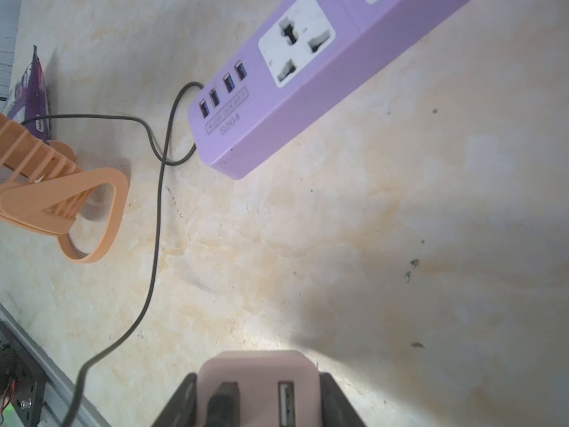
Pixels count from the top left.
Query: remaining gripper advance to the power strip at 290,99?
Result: 7.3 cm
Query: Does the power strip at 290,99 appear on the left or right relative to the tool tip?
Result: right
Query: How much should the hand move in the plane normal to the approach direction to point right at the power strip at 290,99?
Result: 1.5 cm right; 8.7 cm up
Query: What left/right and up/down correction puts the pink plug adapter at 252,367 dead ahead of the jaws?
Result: 0.2 cm left; 1.7 cm up
